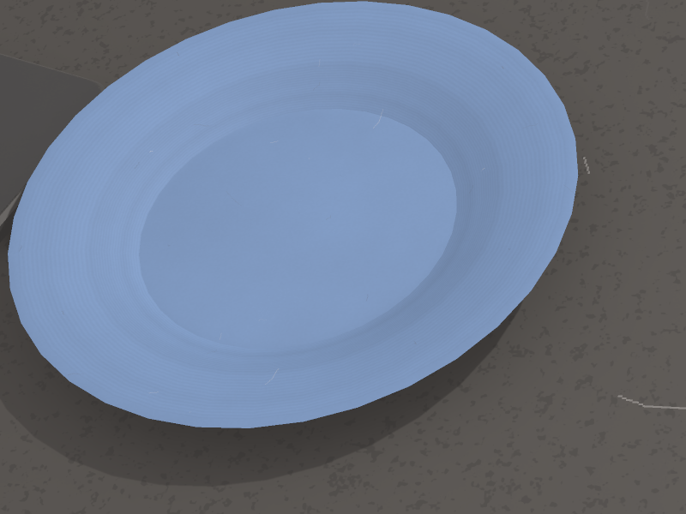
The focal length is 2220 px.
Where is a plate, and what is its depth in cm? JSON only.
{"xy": [292, 214], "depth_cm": 68.1}
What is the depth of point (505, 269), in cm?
63.4
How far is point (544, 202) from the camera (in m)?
0.647
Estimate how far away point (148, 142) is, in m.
0.709
